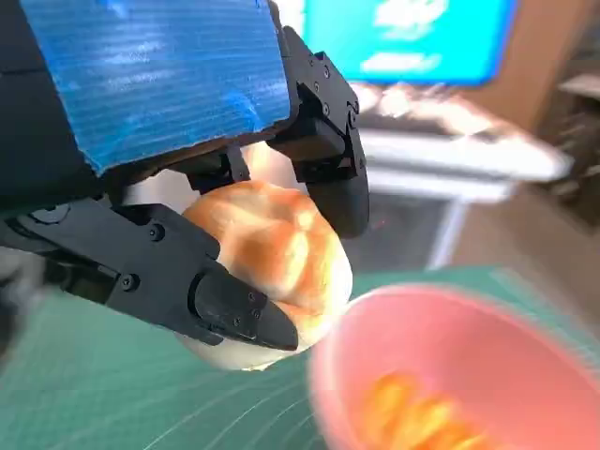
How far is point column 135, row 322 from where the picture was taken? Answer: 37.6 cm.
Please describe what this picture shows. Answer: A black robotic gripper with blue tape on it holds a rounded orange and white item above a green surface, near a pink container with orange contents, with a lit screen in the blurred background.
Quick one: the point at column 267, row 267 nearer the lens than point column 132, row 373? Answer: Yes.
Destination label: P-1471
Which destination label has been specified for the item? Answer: The specified destination label is P-1471.
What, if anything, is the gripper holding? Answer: A rounded orange and white item
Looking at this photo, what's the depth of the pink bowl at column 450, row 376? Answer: 29.5 cm.
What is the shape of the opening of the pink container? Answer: The opening is rounded.
